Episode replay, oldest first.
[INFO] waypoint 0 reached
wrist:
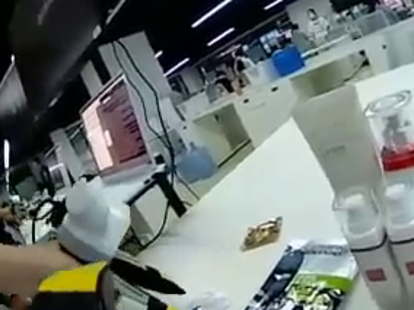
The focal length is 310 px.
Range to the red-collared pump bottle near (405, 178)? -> 0.19 m.
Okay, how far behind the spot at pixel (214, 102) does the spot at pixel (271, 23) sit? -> 1.05 m.
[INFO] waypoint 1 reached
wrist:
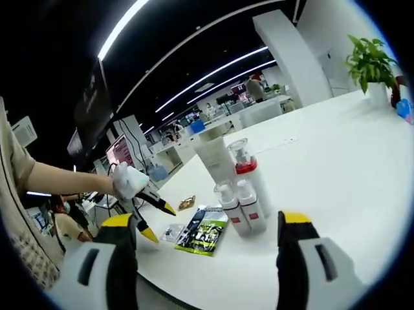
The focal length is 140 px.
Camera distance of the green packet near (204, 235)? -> 0.27 m.
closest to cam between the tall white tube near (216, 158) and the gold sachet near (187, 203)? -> The tall white tube.
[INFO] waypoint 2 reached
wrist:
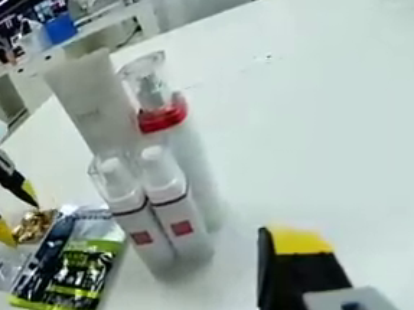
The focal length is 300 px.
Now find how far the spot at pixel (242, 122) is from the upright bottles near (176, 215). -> 0.23 m.
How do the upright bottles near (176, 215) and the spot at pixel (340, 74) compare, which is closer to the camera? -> The upright bottles near (176, 215).
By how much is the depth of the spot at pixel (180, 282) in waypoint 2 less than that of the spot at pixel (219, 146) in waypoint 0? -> 3.88 m.
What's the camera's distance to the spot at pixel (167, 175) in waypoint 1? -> 3.66 m.
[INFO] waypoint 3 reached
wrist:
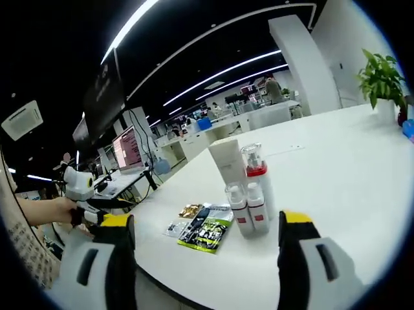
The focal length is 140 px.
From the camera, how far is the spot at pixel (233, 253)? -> 0.21 m.
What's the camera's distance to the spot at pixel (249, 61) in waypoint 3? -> 3.79 m.
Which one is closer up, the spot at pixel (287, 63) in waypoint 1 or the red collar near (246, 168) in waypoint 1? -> The red collar near (246, 168) in waypoint 1.
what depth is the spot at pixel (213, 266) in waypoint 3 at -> 0.19 m.
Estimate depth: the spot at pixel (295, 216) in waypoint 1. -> 0.08 m.
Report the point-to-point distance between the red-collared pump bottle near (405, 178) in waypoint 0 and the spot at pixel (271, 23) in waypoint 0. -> 5.45 m.
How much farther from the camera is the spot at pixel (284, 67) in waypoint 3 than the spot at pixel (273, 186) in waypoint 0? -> 3.60 m.
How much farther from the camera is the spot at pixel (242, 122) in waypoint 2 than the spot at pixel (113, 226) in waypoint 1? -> 0.35 m.
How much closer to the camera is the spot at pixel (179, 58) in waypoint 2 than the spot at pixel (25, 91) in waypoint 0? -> 0.16 m.
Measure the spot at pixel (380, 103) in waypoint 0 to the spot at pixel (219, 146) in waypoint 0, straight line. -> 3.93 m.
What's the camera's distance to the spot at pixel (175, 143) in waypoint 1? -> 3.19 m.
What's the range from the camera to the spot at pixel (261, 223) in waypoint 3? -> 0.21 m.
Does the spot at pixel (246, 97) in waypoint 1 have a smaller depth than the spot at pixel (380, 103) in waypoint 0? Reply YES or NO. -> NO.
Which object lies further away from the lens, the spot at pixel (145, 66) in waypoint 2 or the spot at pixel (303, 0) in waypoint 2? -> The spot at pixel (303, 0) in waypoint 2.
